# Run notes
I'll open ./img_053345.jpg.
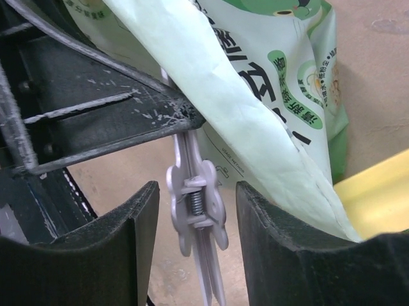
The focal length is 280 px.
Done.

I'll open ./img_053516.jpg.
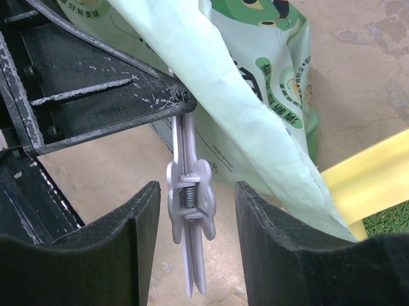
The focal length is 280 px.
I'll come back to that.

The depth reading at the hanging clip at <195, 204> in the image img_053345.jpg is 14 centimeters.
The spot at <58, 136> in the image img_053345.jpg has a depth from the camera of 13 centimeters.
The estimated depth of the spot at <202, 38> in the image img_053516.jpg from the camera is 11 centimeters.
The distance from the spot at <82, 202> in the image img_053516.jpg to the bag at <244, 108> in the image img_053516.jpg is 31 centimeters.
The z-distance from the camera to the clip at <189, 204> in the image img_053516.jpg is 15 centimeters.
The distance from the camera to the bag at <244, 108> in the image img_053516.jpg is 11 centimeters.
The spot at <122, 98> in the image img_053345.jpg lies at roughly 12 centimeters from the camera.
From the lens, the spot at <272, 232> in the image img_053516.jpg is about 8 centimeters away.
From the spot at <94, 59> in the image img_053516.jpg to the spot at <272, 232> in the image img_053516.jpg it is 11 centimeters.
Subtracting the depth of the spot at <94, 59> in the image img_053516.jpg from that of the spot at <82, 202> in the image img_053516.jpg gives 22 centimeters.
